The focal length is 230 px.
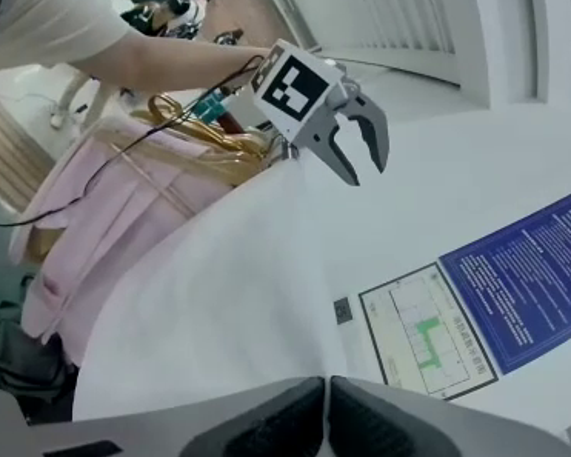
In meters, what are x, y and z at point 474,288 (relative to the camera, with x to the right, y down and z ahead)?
(0.398, 0.118, 0.379)

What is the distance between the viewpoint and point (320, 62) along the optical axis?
203 millimetres

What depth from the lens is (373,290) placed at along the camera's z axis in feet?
1.733

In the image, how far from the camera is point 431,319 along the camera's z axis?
0.398m

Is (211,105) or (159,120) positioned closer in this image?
(159,120)

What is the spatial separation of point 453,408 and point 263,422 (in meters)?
0.066

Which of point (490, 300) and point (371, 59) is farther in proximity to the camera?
point (371, 59)

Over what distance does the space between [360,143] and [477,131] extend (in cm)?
53.5

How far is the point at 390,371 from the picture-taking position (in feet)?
1.244

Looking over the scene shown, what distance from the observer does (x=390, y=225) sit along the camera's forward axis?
63.6 cm

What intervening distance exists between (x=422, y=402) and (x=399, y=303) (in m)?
0.466

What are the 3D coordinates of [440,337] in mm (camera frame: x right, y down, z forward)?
(306, 214, 363)

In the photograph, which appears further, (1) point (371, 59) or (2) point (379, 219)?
(1) point (371, 59)

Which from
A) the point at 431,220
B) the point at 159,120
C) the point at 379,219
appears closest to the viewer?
the point at 159,120

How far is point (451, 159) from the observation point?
678mm

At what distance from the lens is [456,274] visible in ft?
1.392

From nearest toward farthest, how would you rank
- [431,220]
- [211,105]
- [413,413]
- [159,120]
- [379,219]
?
1. [413,413]
2. [159,120]
3. [211,105]
4. [431,220]
5. [379,219]

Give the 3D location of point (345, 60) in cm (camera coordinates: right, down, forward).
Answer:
(74.3, -239.8, 291.8)

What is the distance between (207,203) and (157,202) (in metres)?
0.091

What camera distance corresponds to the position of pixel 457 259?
44.5 cm

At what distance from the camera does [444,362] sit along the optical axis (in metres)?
0.328

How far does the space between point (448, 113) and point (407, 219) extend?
72.2 cm

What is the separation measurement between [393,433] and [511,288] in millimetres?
509
